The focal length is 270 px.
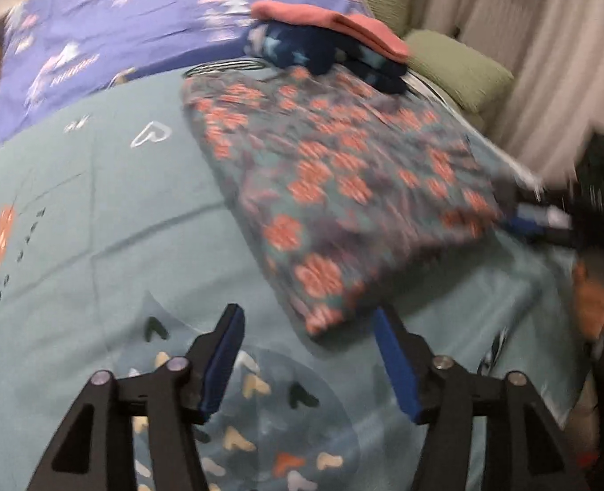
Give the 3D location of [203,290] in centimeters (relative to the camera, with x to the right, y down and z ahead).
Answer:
(-5.5, 2.5, 14.5)

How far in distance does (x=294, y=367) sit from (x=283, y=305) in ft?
0.114

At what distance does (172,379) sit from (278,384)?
0.225ft

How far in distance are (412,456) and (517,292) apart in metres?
0.161

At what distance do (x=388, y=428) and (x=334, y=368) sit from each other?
0.044m

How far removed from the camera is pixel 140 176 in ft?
0.636

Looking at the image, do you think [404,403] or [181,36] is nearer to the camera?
[404,403]

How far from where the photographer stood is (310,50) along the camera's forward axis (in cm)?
30.5

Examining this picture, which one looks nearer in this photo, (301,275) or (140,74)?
(301,275)

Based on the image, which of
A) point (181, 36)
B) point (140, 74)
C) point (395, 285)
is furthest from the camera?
point (181, 36)

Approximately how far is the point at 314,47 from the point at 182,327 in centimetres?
36.5

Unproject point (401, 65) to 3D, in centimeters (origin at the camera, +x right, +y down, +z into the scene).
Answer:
(16.0, -29.1, 34.9)

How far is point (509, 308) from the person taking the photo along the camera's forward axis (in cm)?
16.4

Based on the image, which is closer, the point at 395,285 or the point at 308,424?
the point at 308,424

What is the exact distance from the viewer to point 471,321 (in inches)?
6.09

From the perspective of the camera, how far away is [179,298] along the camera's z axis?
0.140 metres

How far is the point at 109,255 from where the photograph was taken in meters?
0.146

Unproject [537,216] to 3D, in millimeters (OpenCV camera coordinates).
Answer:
(227, -27, 188)

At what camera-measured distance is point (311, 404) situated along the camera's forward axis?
0.117 metres

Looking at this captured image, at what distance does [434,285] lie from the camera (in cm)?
17.0

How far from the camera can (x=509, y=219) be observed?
0.683ft

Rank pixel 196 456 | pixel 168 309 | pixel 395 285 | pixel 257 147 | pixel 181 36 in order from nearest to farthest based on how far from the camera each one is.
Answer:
pixel 196 456
pixel 168 309
pixel 395 285
pixel 257 147
pixel 181 36

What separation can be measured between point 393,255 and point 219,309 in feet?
0.329
